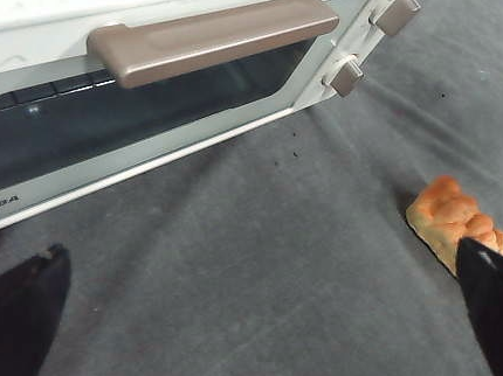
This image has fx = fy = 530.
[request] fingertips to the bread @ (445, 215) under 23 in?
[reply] Yes.
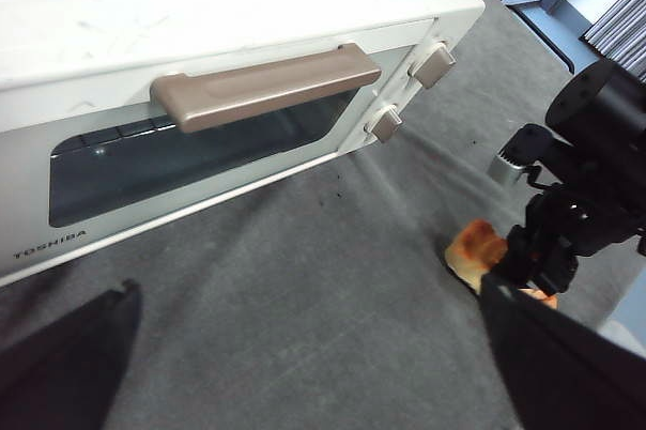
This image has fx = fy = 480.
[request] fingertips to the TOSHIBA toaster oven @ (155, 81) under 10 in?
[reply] Yes.
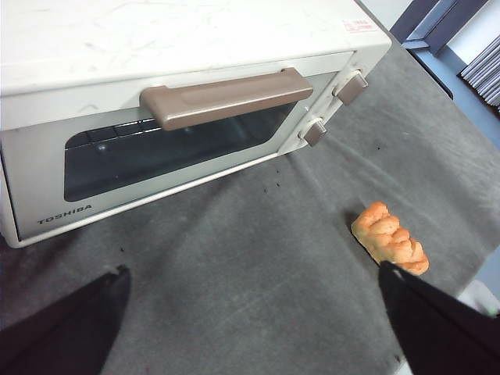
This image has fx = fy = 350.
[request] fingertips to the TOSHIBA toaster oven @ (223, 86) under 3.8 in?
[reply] No.
